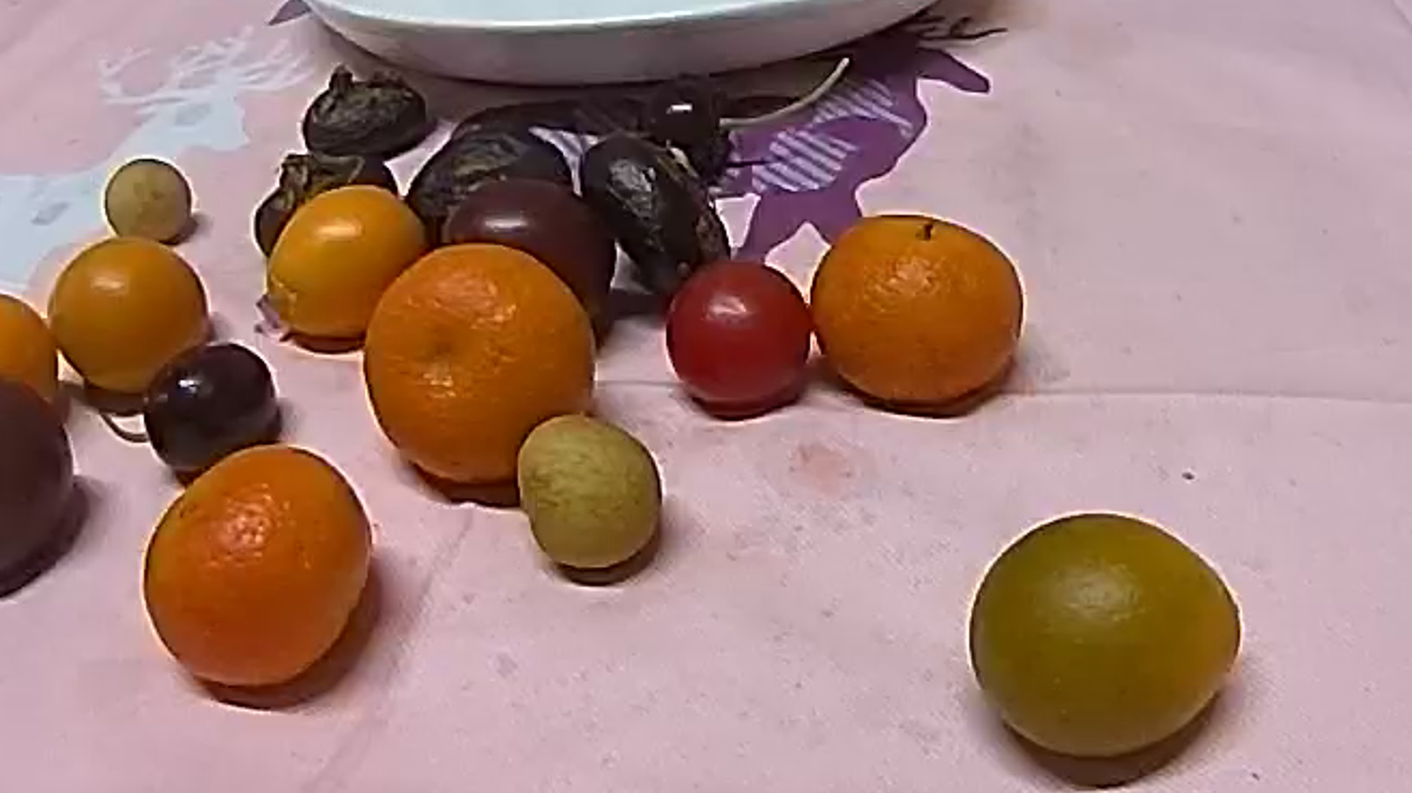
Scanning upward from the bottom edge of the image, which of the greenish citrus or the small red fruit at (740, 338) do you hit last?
The small red fruit
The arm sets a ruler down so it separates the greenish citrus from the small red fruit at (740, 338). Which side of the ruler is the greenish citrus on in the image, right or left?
Right
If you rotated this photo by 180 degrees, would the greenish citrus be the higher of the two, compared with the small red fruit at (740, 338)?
Yes
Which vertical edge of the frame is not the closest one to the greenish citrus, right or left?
Left
